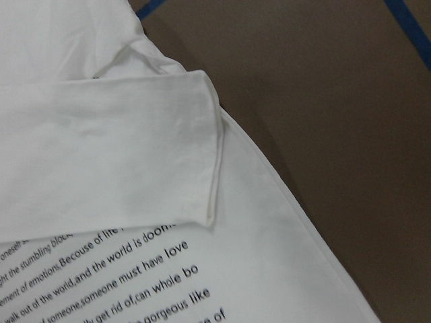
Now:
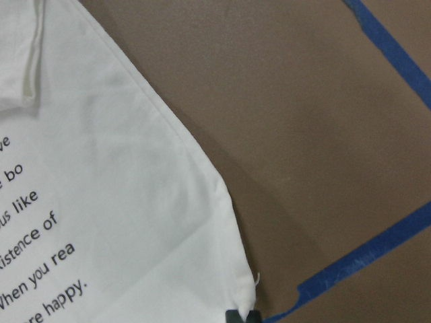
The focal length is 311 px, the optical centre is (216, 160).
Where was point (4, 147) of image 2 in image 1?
[182, 249]
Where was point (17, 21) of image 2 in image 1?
[199, 149]
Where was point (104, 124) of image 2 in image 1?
[272, 253]
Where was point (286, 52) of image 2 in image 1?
out of view
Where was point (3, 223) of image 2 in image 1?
[183, 310]
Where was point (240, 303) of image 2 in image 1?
out of view
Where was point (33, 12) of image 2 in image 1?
[214, 145]
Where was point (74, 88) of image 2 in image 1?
[248, 218]
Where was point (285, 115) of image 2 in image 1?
out of view
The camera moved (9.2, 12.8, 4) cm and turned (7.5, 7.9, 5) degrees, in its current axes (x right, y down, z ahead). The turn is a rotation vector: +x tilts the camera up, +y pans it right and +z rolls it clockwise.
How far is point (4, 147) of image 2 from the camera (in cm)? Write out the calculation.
Same point in image 1: (182, 249)
Lens distortion: small
With the camera's turn undone = (182, 249) rotated by (-7.5, -7.9, -5) degrees = (145, 303)
Parallax in y = 303 - 147 = 156 px
Pixels from centre = 303 - 160 = 143 px
Depth = (focal length × move down - pixels from centre × move ahead) / parallax = (311 × 12.8 - 143 × 4) / 156 = (3980.8 - 572) / 156 = 3408.8 / 156 = 21.9 cm
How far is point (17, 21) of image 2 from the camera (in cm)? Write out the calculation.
Same point in image 1: (199, 149)
Lens distortion: small
With the camera's turn undone = (199, 149) rotated by (-7.5, -7.9, -5) degrees = (156, 193)
Parallax in y = 193 - 21 = 172 px
Pixels from centre = 193 - 160 = 33 px
Depth = (focal length × move down - pixels from centre × move ahead) / parallax = (311 × 12.8 - 33 × 4) / 172 = (3980.8 - 132) / 172 = 3848.8 / 172 = 22.4 cm
